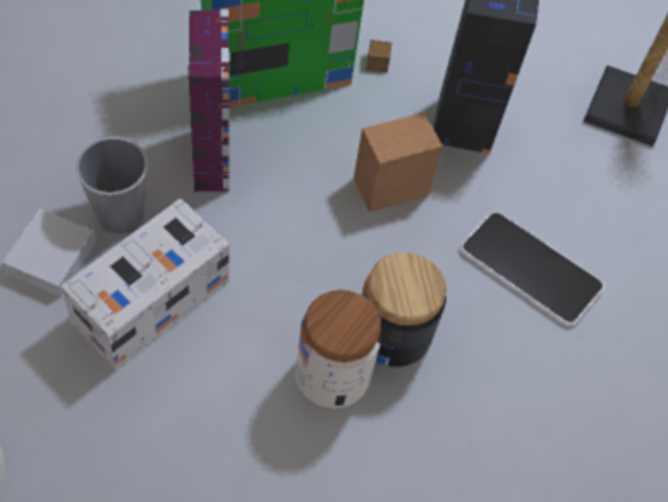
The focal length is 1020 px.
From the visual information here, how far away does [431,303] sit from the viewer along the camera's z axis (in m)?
0.956

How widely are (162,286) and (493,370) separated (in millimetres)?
343

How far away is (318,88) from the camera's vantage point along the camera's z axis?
1211 millimetres

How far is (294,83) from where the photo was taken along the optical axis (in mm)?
1190

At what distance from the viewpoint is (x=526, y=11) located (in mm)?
1022

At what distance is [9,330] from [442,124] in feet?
1.715

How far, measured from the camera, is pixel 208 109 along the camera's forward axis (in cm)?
100.6

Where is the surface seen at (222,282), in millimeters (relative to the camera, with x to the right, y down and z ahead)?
(-116, 33, 1054)

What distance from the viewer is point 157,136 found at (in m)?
1.160

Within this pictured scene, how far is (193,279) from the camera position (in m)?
0.994

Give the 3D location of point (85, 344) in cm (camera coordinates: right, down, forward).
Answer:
(-25.3, 9.5, 101.3)

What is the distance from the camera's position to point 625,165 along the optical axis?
1.192 metres

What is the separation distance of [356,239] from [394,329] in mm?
174

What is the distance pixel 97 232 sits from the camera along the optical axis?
3.559ft

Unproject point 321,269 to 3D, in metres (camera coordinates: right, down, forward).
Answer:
(-0.013, 0.019, 1.085)
